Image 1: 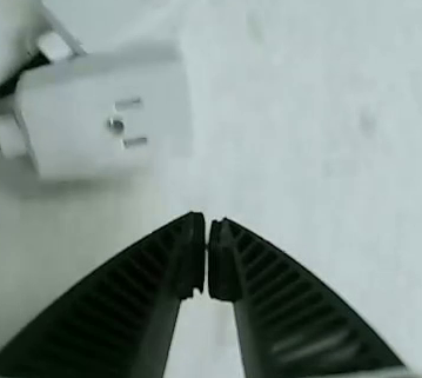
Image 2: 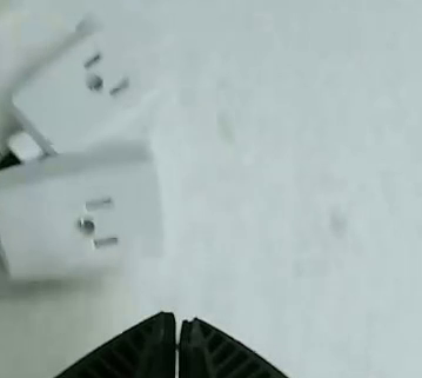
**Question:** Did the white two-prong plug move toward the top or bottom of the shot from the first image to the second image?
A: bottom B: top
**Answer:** A

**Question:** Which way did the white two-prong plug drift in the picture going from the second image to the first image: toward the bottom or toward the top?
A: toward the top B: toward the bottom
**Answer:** A

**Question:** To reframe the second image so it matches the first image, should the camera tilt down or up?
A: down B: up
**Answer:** A

